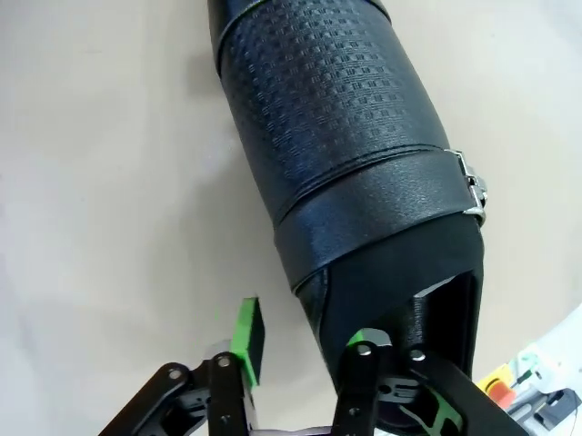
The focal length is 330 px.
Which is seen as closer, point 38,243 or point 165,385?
point 165,385

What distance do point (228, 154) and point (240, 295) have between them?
3.17 inches

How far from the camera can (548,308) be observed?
25.4 centimetres

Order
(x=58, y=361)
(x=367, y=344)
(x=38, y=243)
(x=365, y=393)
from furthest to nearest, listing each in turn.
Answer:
1. (x=58, y=361)
2. (x=38, y=243)
3. (x=367, y=344)
4. (x=365, y=393)

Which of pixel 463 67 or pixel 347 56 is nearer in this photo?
pixel 347 56

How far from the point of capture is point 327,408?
0.761ft

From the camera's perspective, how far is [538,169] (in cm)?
19.9

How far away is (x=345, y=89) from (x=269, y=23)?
0.040m

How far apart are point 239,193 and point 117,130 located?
73 mm

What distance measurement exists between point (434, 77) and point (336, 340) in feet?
0.503

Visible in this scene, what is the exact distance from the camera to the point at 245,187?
0.552ft

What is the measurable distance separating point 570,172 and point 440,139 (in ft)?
0.693

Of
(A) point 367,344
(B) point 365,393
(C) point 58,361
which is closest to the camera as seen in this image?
(B) point 365,393

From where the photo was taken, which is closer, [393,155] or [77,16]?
[393,155]

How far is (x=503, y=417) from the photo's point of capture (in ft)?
0.211

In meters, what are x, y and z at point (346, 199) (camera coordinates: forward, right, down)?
(0.099, 0.017, -0.007)

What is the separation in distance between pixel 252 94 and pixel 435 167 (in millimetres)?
69

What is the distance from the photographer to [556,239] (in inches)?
8.90

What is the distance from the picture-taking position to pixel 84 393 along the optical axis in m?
0.192

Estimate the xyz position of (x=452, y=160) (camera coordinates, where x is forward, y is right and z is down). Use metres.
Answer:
(0.103, 0.055, -0.022)

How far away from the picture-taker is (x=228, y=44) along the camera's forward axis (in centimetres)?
11.7

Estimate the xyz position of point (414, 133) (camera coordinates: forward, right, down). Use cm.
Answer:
(10.2, 4.0, -3.0)

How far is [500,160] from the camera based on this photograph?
190mm
